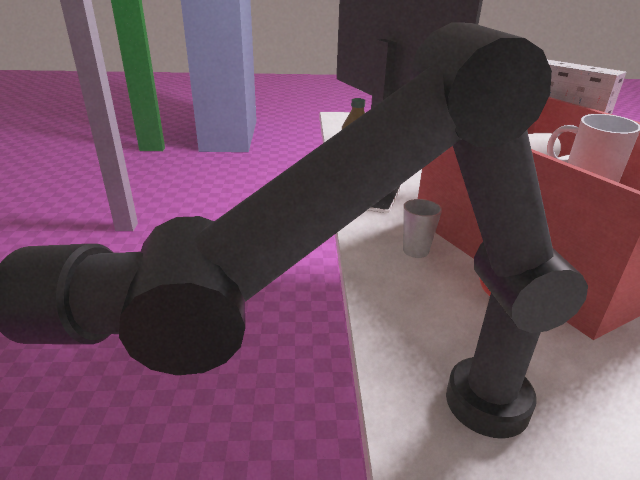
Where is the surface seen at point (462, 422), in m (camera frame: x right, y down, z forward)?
(0.162, 0.207, 0.527)

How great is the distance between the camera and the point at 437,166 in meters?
0.85

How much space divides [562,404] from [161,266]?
513 millimetres

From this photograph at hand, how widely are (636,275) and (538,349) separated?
0.16 meters

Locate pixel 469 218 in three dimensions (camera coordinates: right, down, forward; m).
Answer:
(0.263, -0.038, 0.814)

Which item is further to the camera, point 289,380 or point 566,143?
point 289,380

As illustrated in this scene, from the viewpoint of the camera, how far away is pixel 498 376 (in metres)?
0.49

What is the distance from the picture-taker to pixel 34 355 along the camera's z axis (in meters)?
1.47

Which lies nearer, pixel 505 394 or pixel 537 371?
pixel 505 394

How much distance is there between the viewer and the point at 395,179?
1.042ft

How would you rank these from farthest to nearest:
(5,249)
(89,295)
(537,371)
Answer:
1. (5,249)
2. (537,371)
3. (89,295)

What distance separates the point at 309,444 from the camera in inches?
48.02

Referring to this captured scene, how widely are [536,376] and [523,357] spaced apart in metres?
0.15

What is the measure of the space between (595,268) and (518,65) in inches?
17.01

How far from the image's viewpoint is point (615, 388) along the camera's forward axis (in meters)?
0.58

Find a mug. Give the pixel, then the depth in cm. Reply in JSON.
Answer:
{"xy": [600, 144], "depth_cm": 68.9}

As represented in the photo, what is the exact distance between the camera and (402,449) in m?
0.50

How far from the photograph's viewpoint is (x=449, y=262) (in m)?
0.82

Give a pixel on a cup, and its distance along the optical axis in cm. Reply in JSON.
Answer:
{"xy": [419, 226], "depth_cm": 78.6}
